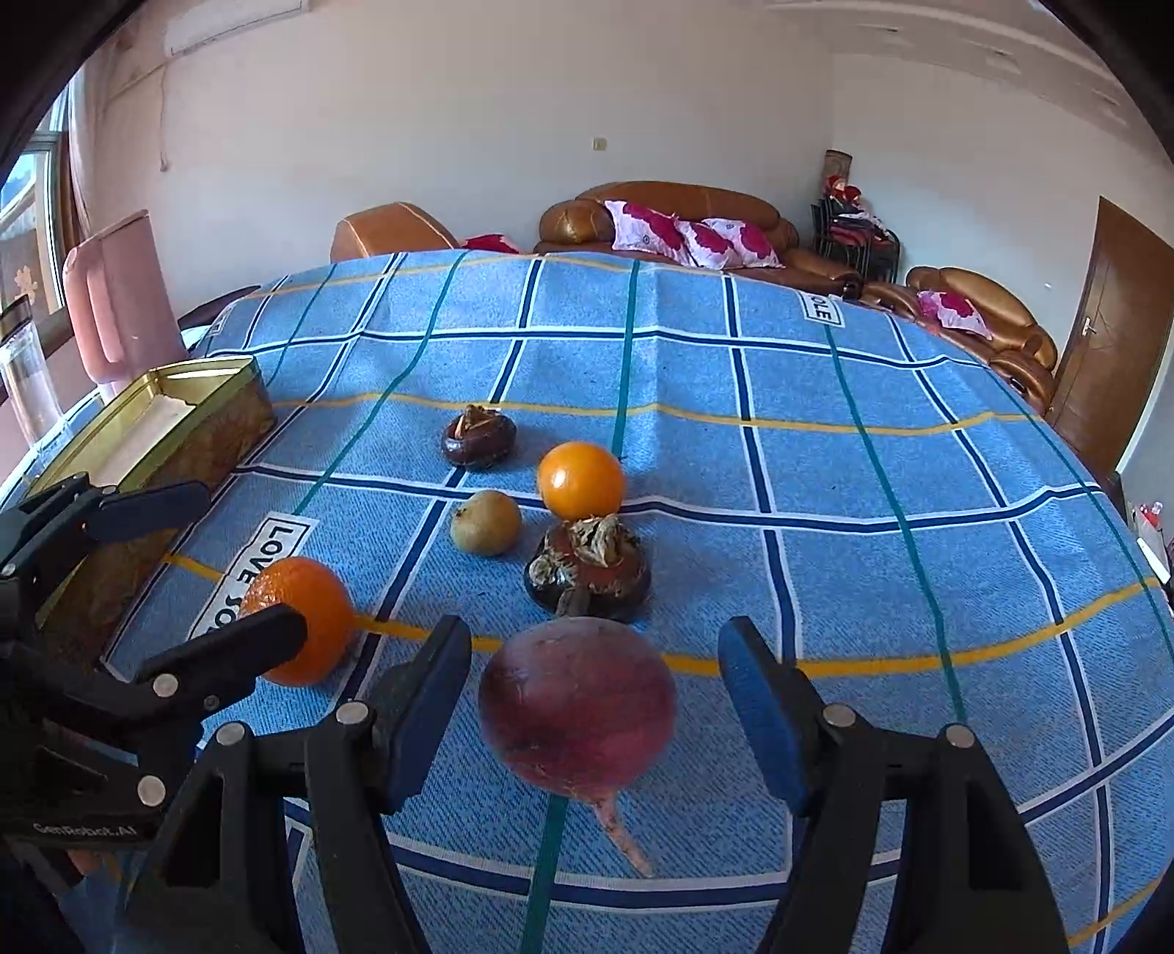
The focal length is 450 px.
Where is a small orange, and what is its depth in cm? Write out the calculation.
Position in the image: (580, 478)
Endpoints: (538, 486), (622, 473)
Apparent span = √((622 − 538)² + (486 − 473)²) = 85 px
Actual span ≈ 3.6 cm
Distance = focal length × actual span / apparent span = 450 × 3.6 / 85 = 19.1 cm
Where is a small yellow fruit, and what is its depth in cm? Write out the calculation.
Position in the image: (486, 525)
Endpoints: (454, 515), (519, 530)
Apparent span = √((519 − 454)² + (530 − 515)²) = 67 px
Actual span ≈ 2.7 cm
Distance = focal length × actual span / apparent span = 450 × 2.7 / 67 = 18.1 cm
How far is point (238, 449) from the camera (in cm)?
22.8
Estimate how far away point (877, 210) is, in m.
2.726
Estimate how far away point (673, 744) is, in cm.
12.6
